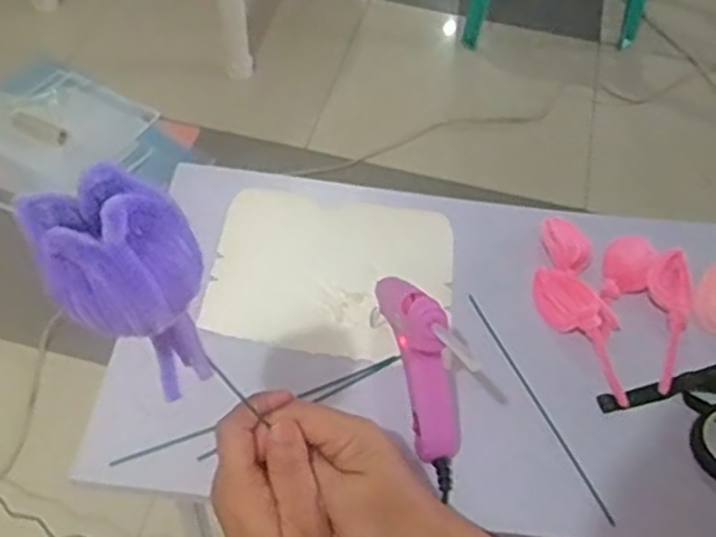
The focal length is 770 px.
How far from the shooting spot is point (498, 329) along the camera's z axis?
56.5 centimetres

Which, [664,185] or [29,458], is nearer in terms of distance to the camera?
[29,458]

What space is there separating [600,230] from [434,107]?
1.130 meters

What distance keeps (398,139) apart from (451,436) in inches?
48.47

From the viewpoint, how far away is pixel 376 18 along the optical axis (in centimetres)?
179.8

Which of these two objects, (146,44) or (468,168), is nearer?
(468,168)

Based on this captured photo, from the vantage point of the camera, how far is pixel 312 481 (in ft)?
1.368

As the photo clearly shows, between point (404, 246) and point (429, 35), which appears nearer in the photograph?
point (404, 246)

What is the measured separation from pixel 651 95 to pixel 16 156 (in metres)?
1.361

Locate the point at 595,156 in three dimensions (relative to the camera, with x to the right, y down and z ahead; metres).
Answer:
(0.502, -0.236, 1.611)

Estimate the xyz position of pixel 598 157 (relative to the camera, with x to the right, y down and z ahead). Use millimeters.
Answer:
(507, -233, 1610)

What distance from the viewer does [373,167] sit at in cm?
157.5

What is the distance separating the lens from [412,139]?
157.8 centimetres

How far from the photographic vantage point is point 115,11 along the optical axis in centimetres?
183.5

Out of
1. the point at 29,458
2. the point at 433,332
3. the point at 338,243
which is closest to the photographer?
the point at 433,332

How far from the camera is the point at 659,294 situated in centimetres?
57.3

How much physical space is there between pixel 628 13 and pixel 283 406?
5.501 feet

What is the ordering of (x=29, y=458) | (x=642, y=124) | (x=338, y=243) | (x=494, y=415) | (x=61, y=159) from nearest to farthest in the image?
1. (x=494, y=415)
2. (x=338, y=243)
3. (x=29, y=458)
4. (x=61, y=159)
5. (x=642, y=124)

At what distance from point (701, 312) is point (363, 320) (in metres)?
0.249

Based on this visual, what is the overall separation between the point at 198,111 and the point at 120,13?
1.104ft

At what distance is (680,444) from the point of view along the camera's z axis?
509mm

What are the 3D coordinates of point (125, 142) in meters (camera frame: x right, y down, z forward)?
(-0.467, -0.253, 1.549)

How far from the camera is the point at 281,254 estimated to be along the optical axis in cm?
59.2
